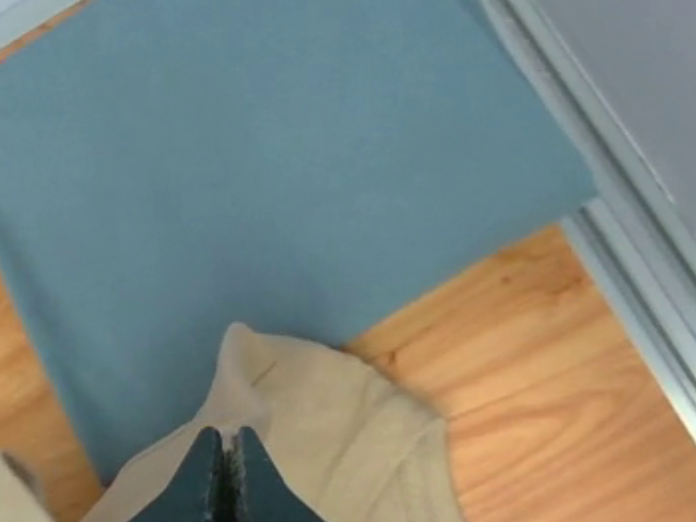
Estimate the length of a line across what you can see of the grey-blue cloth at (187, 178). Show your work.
Physical span ≈ 26.4 cm
Edges: (6, 283), (471, 14)
Span in pixels = sqrt((471 - 6)^2 + (283 - 14)^2) = 537 px
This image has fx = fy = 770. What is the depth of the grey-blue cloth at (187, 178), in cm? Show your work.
Depth = focal length * physical span / span in pixels = 770 * 26.4 / 537 = 37.9 cm
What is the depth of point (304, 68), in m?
0.38
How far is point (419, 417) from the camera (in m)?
0.36
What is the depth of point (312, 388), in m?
0.36
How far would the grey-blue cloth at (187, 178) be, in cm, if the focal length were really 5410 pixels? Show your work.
Depth = focal length * physical span / span in pixels = 5410 * 26.4 / 537 = 266.0 cm
